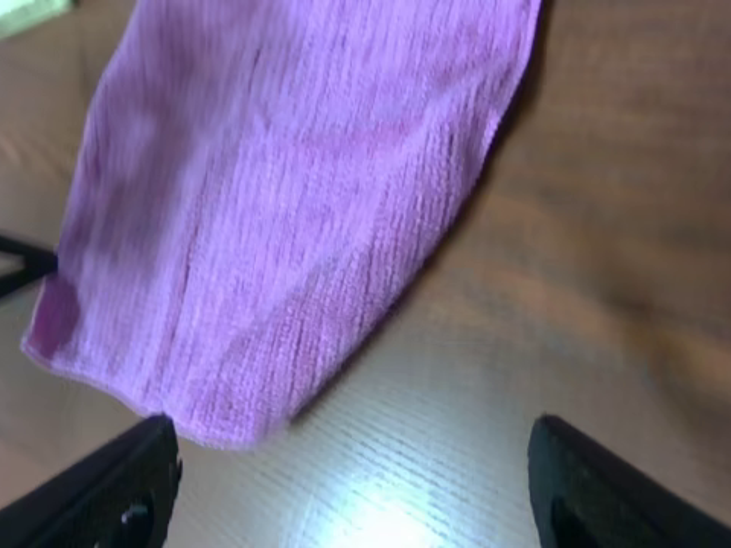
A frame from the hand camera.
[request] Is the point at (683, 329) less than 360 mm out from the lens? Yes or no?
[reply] Yes.
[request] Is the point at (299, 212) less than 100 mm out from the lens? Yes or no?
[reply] No.
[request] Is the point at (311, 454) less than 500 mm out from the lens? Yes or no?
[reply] Yes.
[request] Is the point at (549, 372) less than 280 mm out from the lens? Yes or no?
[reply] Yes.
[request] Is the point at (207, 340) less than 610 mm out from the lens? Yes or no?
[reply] Yes.
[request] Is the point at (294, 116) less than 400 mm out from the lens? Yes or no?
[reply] Yes.
